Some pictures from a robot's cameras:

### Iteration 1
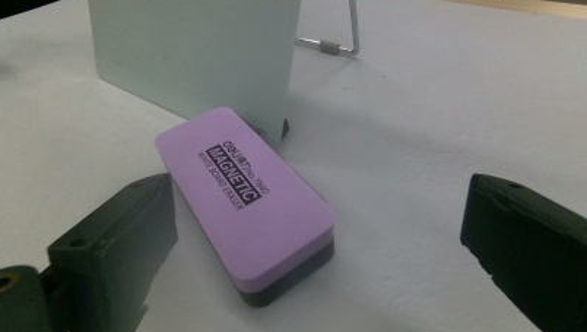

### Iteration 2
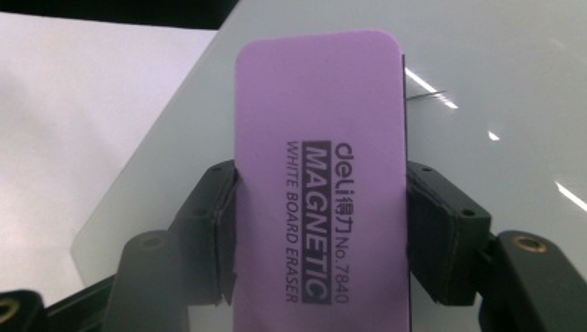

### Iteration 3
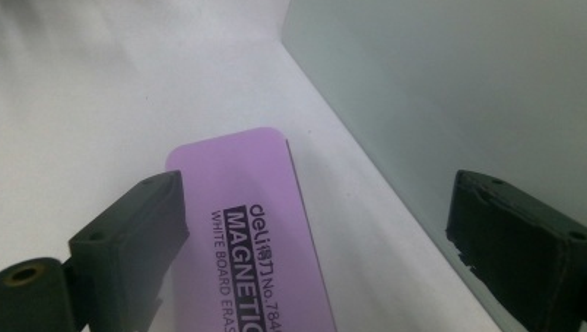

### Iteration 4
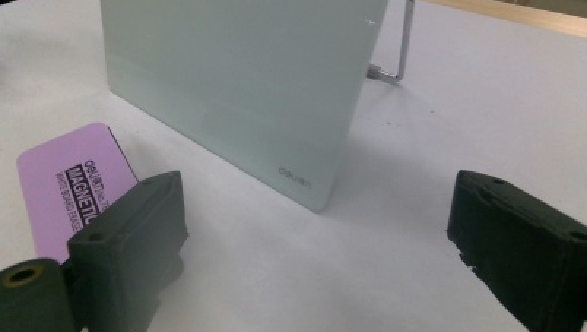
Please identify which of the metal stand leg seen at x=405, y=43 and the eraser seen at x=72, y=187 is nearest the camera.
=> eraser
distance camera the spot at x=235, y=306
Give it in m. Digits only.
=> 0.147
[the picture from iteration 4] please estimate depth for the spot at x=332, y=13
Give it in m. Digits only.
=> 0.135
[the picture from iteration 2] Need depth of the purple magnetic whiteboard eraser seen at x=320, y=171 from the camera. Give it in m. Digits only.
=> 0.086
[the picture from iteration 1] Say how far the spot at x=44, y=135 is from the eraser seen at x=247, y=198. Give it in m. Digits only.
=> 0.196
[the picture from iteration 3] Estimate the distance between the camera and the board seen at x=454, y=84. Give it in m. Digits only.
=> 0.111
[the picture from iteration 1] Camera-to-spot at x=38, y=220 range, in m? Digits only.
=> 0.181
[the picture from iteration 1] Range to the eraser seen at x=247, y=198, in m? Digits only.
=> 0.146
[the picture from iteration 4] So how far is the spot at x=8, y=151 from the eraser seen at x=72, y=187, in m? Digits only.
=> 0.109
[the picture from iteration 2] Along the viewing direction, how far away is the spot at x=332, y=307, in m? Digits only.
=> 0.084
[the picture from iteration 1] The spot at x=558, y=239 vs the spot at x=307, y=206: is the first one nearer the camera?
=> Yes
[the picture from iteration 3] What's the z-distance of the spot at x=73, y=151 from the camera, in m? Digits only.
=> 0.166
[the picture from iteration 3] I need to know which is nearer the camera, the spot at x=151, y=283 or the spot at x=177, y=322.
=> spot at x=151, y=283
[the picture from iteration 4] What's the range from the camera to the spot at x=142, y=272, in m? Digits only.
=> 0.070
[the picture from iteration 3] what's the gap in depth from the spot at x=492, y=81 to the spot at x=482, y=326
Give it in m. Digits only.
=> 0.021
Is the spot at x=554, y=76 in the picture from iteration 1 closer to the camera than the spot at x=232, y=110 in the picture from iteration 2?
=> No
